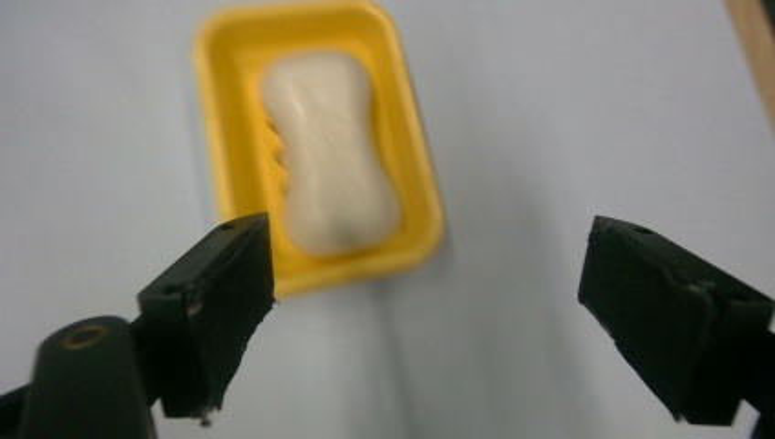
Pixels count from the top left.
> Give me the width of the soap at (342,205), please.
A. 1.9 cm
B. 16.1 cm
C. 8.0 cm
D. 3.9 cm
D. 3.9 cm
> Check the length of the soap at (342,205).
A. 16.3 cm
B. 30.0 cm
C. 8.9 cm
C. 8.9 cm
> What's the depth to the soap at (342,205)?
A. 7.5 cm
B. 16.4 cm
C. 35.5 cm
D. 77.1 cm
B. 16.4 cm
